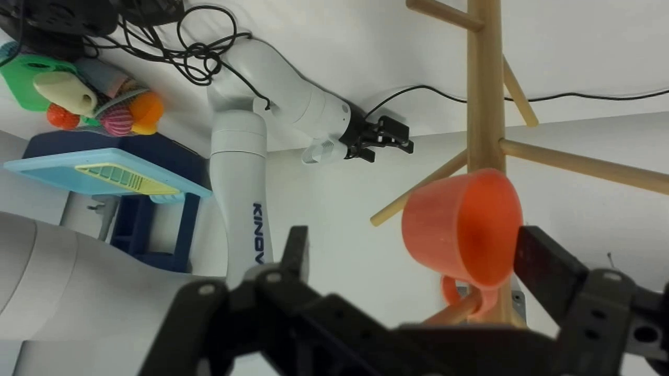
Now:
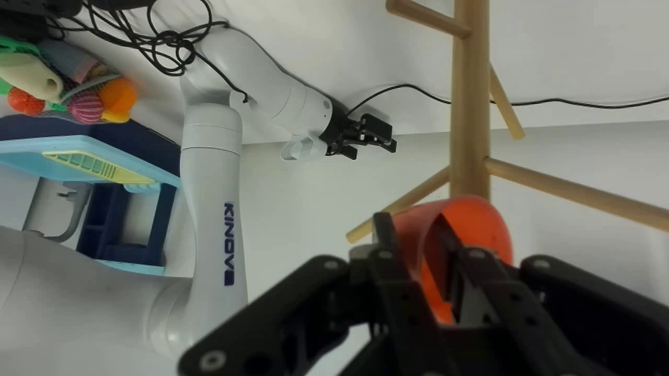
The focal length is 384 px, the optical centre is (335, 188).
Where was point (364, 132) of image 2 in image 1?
[382, 134]
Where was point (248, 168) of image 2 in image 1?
[268, 175]
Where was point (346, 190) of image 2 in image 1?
[365, 192]
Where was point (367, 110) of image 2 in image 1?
[384, 113]
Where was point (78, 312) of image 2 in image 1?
[124, 306]
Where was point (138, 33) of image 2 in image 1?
[168, 48]
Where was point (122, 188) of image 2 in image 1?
[148, 199]
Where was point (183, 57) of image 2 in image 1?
[210, 68]
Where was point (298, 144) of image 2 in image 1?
[318, 147]
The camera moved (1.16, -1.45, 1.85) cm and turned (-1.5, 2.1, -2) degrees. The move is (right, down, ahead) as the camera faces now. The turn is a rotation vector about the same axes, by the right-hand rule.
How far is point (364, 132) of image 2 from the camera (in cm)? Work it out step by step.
Match in image 1: (382, 134)
Lens distortion: small
Without the rotation = (382, 134) rotated by (1.5, -2.1, 2) degrees = (370, 125)
Parallax in y = 125 - 132 = -7 px, too small to triangulate
Depth ≈ 62.7 cm
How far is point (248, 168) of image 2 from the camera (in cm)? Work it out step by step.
Match in image 1: (268, 175)
Lens distortion: small
Without the rotation = (268, 175) rotated by (1.5, -2.1, 2) degrees = (254, 162)
Parallax in x = 254 - 248 = 6 px, too small to triangulate
Depth ≈ 89.0 cm
